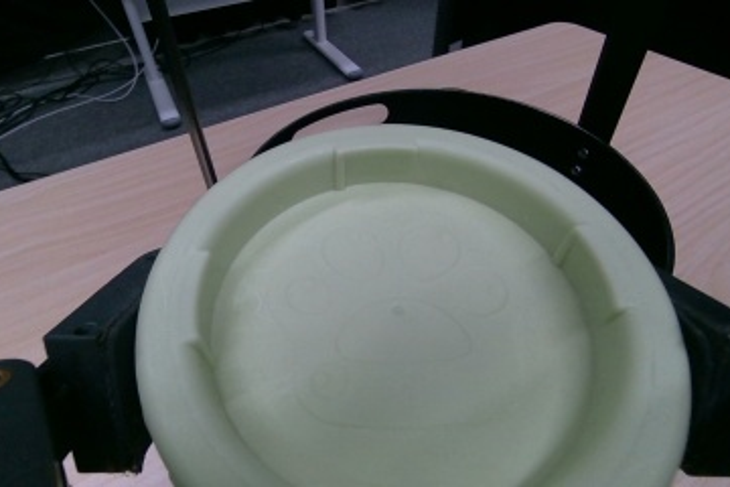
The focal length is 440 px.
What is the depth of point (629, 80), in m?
0.26
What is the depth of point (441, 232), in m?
0.08
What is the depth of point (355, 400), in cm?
6.7
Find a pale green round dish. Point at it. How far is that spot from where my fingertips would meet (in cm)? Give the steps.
Where the fingertips would meet: at (384, 272), depth ≈ 11.4 cm
Pale green round dish: at (408, 325), depth ≈ 7.4 cm
Forward = object depth − fingertip depth = 7.4 − 11.4 = -4.0 cm
Right of the fingertips ≈ 0.1 cm
Down from the fingertips ≈ 0.6 cm
Straight-line distance = √(forward² + right² + down²) = √((-4.0)² + 0.1² + 0.6²) = 4.0 cm
